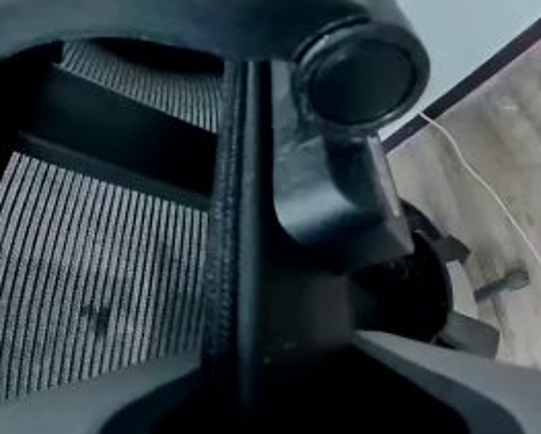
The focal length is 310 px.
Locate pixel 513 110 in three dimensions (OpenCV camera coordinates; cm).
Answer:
(81.1, -34.8, 83.2)

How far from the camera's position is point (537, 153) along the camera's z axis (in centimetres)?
75.4

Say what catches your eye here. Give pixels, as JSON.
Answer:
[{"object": "mesh", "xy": [15, 266]}]

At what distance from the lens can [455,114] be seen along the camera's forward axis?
1.037 m

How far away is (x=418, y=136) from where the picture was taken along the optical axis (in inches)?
46.67

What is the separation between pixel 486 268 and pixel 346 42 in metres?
1.083

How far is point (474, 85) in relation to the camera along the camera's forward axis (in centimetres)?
95.1

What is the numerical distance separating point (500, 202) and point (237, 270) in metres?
1.076

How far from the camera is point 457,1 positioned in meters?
0.685

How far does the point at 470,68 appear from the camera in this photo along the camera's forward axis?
89.7 centimetres

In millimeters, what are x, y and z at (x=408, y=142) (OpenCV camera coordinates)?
(590, -313, 1230)

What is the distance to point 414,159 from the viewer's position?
1192 mm

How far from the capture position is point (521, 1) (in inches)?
25.60
